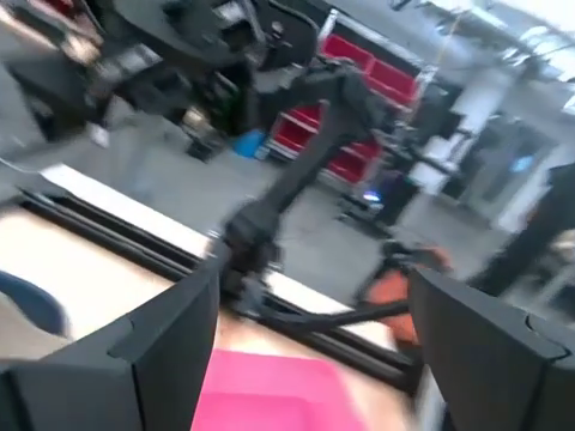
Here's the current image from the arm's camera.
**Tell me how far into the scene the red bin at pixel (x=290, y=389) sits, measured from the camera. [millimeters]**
It's 551 millimeters away.

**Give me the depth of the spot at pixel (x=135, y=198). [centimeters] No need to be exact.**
The camera is 256 centimeters from the spot at pixel (x=135, y=198).

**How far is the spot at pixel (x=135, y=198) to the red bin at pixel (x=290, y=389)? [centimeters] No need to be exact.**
That's roughly 227 centimeters.

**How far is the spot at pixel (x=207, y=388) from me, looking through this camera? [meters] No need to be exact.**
The spot at pixel (x=207, y=388) sits about 0.50 meters away.

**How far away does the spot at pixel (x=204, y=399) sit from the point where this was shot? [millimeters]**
484 millimeters.

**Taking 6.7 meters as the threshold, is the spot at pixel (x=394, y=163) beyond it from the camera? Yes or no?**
no

